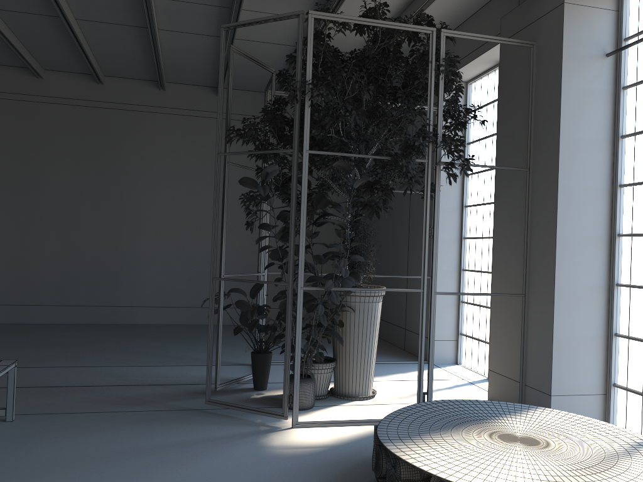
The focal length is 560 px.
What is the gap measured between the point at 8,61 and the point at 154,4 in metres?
3.97

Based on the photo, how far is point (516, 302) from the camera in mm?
5178

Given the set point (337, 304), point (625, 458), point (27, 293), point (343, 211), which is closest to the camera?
point (625, 458)

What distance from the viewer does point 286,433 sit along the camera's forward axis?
4.38 meters

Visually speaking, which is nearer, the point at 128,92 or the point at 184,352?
the point at 184,352

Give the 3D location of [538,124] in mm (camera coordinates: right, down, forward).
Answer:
(1932, -1037, 4959)

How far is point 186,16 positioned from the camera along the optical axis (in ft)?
23.0

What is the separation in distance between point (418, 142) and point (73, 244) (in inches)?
282

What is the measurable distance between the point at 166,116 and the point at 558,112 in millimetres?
7188

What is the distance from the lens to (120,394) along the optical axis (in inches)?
209

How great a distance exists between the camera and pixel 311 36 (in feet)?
15.0

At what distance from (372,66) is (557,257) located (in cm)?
237

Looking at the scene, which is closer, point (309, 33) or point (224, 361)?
point (309, 33)

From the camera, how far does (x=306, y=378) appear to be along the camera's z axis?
16.6 feet

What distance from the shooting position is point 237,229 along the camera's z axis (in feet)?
33.6

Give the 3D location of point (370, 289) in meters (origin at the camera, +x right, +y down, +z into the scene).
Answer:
(0.41, 0.41, 4.67)

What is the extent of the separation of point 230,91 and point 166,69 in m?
4.42

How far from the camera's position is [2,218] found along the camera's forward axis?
9.32m

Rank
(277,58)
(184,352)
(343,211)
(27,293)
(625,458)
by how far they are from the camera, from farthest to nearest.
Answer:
(27,293) → (277,58) → (184,352) → (343,211) → (625,458)

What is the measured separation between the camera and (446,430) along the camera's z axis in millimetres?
3449

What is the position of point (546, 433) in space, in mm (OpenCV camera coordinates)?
(1394, 1195, 3448)

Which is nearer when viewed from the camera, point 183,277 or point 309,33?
point 309,33

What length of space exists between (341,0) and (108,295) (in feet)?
21.1
